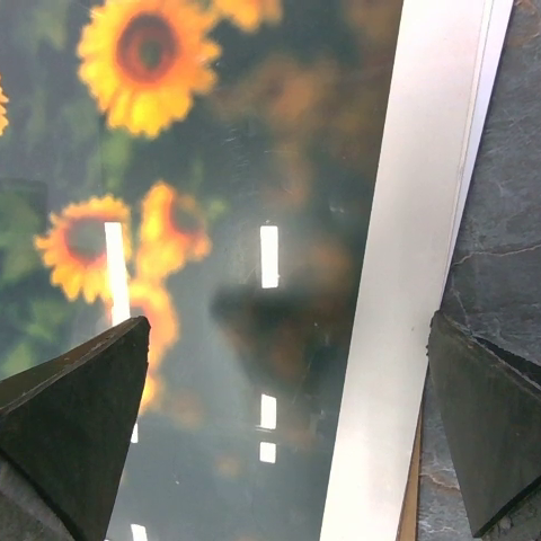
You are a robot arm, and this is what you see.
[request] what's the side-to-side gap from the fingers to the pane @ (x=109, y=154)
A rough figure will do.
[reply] left 3in
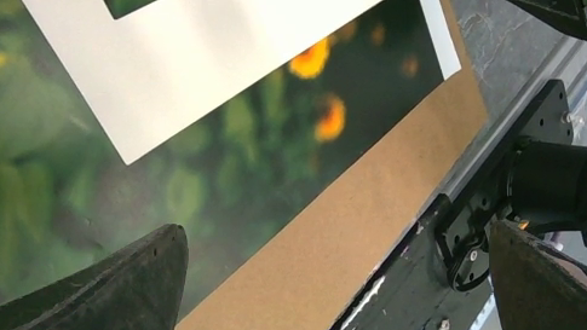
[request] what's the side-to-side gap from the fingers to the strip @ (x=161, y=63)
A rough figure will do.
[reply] left 3in
